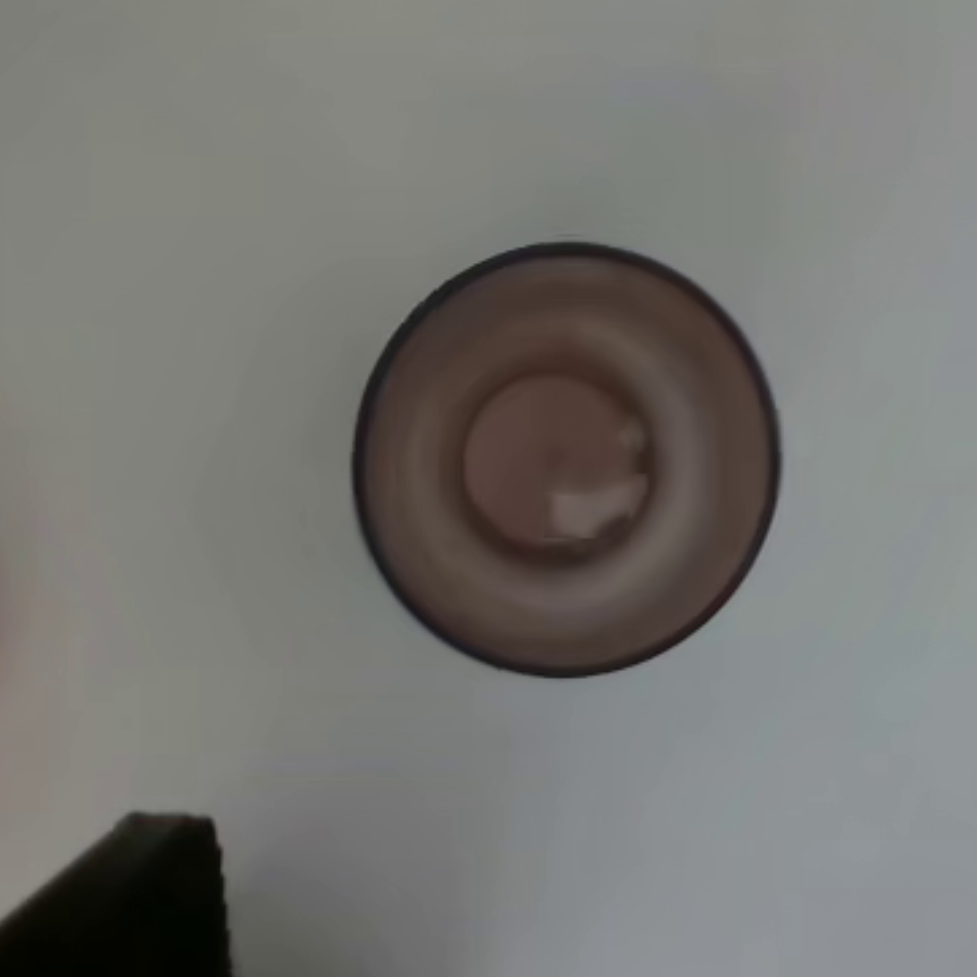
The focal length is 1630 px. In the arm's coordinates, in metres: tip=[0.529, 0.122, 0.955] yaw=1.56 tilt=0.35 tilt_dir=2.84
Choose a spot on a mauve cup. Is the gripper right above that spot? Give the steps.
Mauve cup: at (566, 431)
Spot straight below the gripper: (538, 535)
Error right in the picture ≈ 0.006 m
Error up in the picture ≈ 0.022 m
Picture right, in the arm's axes = (cos(yaw), sin(yaw)) = (cos(1.56), sin(1.56)) = (0.011, 1.000)
Picture up, in the arm's axes = (-sin(yaw), cos(yaw)) = (-1.000, 0.011)
Move = error right × picture right + error up × picture up = 0.006 × (0.011, 1.000) + 0.022 × (-1.000, 0.011) = (-0.022, 0.006) m
Goal = tip + move = (0.529, 0.122) + (-0.022, 0.006) = (0.507, 0.128) m
Distance to move = √((-0.022)² + 0.006²) = 0.023 m
Lined up (within 0.02 m)? 0.023 ≥ 0.02, so no
